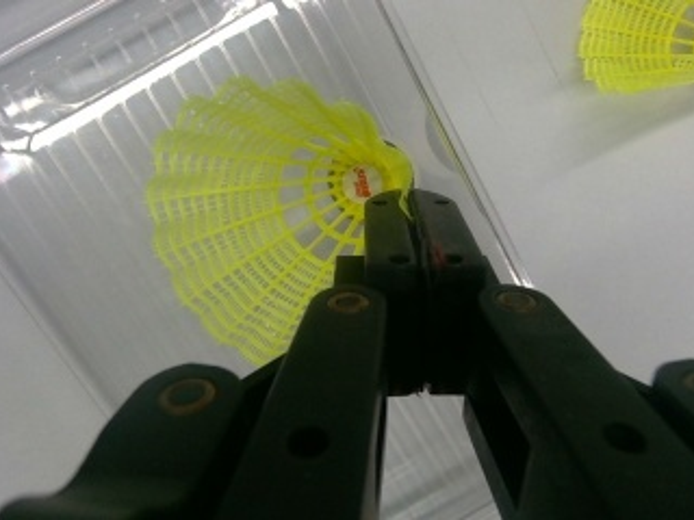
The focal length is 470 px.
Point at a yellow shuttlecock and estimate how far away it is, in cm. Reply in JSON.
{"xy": [248, 228], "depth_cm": 16.5}
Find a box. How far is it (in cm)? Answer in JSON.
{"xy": [53, 120], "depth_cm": 16.7}
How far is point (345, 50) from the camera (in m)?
0.174
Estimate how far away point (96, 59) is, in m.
0.166
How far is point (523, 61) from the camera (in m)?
0.182
